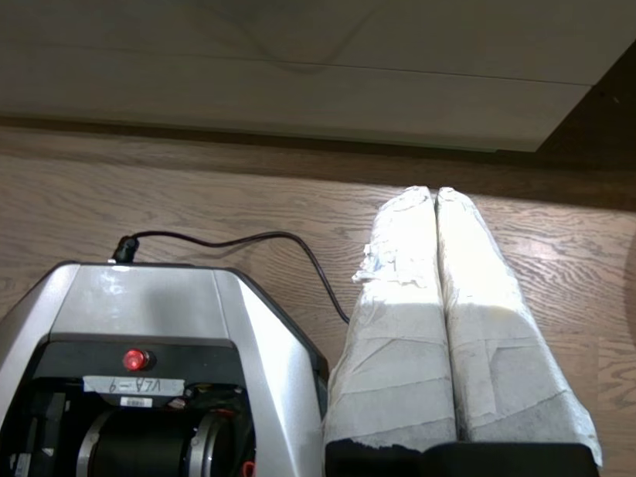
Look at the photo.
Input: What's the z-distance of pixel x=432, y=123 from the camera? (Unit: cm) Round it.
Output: About 75 cm.
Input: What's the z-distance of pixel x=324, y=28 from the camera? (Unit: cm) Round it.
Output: About 55 cm.
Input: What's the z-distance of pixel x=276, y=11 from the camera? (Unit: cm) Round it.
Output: About 53 cm.
